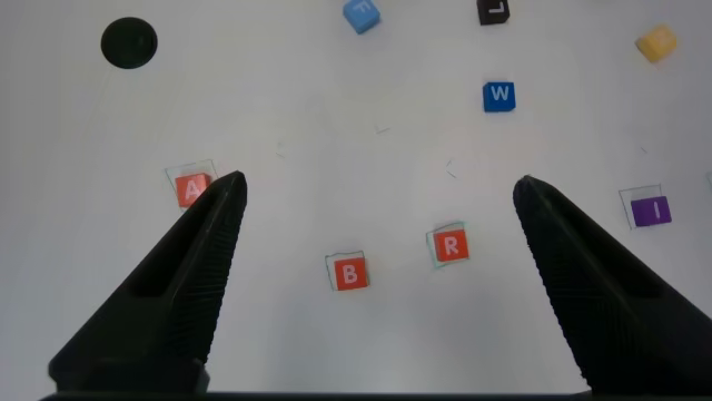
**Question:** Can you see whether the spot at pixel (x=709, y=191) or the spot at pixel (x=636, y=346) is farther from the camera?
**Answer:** The spot at pixel (x=709, y=191).

